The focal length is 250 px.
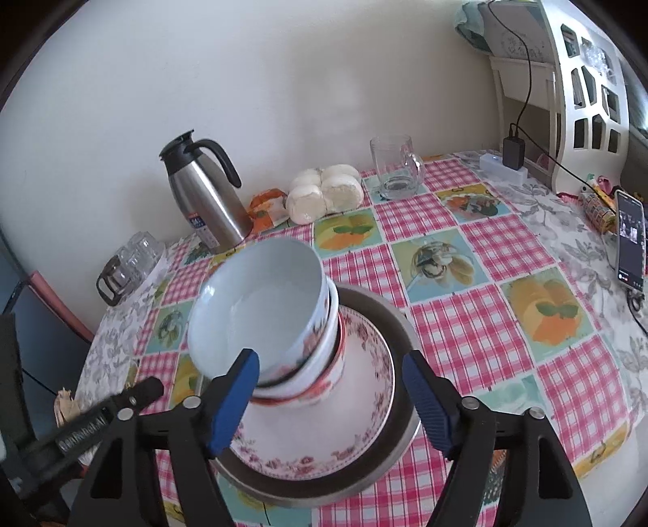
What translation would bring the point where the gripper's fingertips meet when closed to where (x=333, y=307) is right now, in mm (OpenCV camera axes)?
(2, -22, 38)

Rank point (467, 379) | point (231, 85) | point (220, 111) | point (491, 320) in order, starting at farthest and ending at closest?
point (220, 111) > point (231, 85) > point (491, 320) > point (467, 379)

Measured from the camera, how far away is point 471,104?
451 mm

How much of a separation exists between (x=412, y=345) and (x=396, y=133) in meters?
0.564

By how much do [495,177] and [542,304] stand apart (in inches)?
13.21

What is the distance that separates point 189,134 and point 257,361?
18.88 inches

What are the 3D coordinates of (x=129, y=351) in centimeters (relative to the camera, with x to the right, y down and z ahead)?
(-43.8, 14.5, 40.6)

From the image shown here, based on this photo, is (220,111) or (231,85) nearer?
(231,85)

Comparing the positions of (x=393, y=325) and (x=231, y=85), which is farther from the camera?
(x=231, y=85)

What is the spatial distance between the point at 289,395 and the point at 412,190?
41.9 centimetres

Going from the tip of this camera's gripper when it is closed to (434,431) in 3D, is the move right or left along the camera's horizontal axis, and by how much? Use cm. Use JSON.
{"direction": "right", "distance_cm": 3.5}

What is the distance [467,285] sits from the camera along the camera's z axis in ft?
0.928

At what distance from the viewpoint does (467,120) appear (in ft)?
1.593

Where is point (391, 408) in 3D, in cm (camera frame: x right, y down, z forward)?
(4.8, 9.5, 17.2)

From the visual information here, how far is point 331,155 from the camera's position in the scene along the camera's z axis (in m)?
0.576

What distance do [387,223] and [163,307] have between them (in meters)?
0.489

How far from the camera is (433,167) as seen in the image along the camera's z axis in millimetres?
497

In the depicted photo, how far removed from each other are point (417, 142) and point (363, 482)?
694mm

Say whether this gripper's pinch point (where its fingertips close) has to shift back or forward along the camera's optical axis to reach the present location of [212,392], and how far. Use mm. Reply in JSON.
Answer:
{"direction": "back", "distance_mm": 52}

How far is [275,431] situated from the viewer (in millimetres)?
204

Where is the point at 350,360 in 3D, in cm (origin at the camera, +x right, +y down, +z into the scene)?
(2.1, 7.3, 23.5)

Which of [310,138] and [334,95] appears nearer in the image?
[334,95]

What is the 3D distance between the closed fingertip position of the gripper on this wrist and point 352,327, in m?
0.120

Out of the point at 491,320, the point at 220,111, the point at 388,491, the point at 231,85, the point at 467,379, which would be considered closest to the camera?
the point at 388,491

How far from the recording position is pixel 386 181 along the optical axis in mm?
438

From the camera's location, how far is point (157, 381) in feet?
0.485

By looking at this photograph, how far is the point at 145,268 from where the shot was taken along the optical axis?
57.4cm
